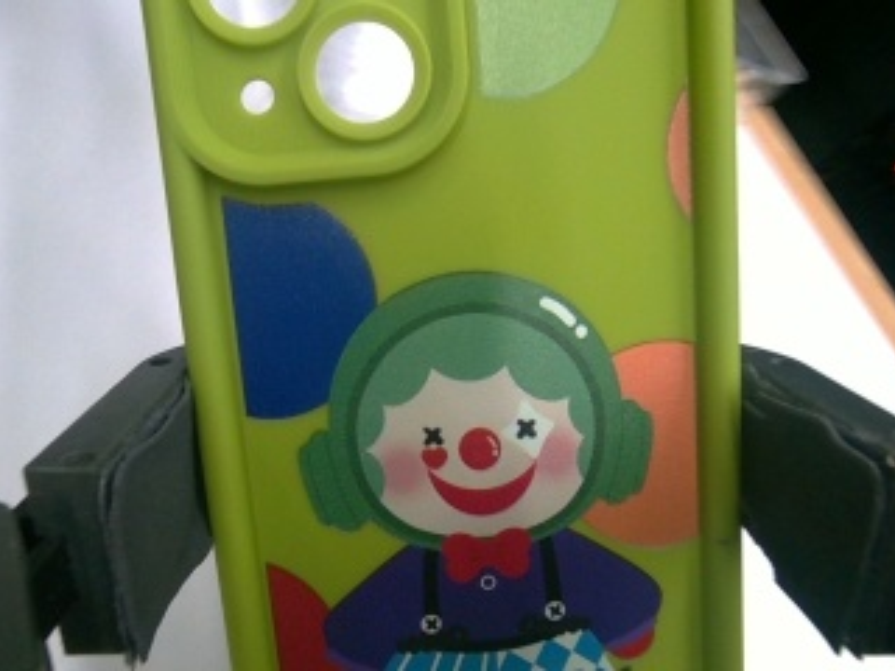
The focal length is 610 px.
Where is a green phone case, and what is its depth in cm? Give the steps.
Position in the image: (451, 222)
Edges: (187, 338), (735, 331)
Apparent size = sqrt((735 - 187)^2 + (338 - 331)^2) = 548 px
Actual size ≈ 7.1 cm
Depth = focal length * actual size / apparent size = 610 * 7.1 / 548 = 7.9 cm
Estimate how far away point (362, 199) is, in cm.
7.7
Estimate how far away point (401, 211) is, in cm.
7.7
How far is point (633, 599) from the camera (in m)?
0.085
